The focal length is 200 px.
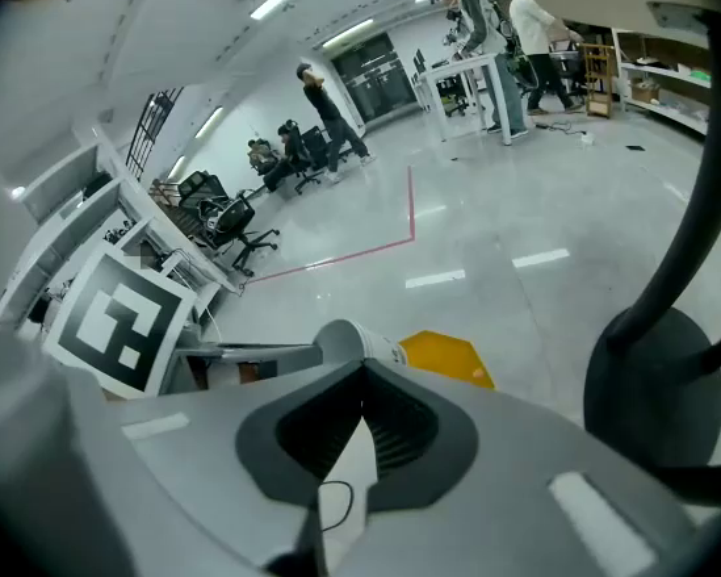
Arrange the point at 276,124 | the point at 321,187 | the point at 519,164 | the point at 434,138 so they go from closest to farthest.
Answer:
1. the point at 519,164
2. the point at 434,138
3. the point at 321,187
4. the point at 276,124

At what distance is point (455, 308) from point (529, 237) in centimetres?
46.8

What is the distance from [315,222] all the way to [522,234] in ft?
5.52

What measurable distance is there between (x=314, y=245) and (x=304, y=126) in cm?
377.6

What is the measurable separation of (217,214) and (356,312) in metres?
1.80

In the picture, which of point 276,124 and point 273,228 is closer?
point 273,228

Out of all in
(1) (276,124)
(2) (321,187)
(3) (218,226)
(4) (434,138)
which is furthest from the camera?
(1) (276,124)

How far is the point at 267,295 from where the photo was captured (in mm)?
1380

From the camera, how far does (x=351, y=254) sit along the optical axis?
120.0 centimetres

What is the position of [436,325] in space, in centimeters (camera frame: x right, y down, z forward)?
(26.6, 13.3, 67.4)

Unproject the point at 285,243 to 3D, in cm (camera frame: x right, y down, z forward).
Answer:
(-74.1, -43.0, 186.0)

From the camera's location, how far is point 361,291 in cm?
95.8

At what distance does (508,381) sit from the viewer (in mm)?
457

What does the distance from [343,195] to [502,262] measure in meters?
1.80

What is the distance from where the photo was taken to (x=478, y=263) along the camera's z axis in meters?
0.73

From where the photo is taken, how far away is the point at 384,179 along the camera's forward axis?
5.853 feet

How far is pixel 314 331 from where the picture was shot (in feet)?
3.08

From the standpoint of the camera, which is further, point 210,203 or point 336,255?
point 210,203

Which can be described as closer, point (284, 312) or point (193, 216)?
point (284, 312)

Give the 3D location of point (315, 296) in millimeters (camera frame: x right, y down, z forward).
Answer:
(-249, 46, 1104)

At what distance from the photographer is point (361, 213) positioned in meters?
1.50

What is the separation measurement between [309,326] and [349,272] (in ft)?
1.18

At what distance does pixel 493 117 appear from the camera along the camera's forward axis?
4.399 ft
